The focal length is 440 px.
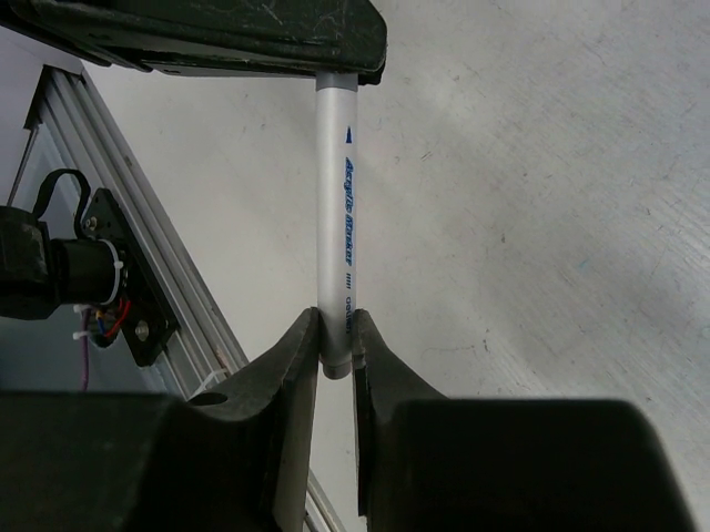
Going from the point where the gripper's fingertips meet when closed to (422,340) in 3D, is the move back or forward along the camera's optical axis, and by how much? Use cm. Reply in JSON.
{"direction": "forward", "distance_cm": 10.3}

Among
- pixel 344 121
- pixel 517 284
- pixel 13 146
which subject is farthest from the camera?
pixel 13 146

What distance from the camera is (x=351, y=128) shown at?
5.21 inches

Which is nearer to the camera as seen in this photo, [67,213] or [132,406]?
[132,406]

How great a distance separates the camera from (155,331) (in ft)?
1.32

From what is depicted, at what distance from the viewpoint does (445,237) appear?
0.803 ft

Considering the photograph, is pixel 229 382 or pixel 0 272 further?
pixel 0 272

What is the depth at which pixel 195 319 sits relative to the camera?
0.38 metres

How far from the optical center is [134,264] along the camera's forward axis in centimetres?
42.1

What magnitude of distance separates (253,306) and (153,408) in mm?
307

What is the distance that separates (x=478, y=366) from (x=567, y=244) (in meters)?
0.08

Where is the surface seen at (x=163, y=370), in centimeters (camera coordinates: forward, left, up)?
(40.9, 18.1, -9.3)

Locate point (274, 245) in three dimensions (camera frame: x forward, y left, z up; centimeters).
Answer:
(32.3, 6.0, 2.0)

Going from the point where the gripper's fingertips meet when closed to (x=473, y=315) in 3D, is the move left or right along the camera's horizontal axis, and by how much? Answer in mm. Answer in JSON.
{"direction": "right", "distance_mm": 70}

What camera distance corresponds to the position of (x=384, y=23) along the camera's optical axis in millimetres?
118

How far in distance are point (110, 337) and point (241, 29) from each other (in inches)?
17.08

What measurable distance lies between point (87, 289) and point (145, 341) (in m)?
0.07

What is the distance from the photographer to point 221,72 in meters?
0.14

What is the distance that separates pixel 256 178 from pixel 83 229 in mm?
271

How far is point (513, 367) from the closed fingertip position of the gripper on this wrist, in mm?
118

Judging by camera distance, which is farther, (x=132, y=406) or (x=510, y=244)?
(x=510, y=244)

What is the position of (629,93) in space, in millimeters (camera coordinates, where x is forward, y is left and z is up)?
(194, -124, 81)

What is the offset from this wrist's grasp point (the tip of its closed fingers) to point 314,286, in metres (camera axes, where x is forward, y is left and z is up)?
(0.151, 0.022, 0.007)

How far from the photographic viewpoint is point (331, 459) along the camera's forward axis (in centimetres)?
29.0

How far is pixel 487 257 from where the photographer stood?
23.1 centimetres

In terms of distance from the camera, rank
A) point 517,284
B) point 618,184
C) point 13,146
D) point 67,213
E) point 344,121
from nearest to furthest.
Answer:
point 344,121, point 618,184, point 517,284, point 67,213, point 13,146

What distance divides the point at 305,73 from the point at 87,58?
71 mm
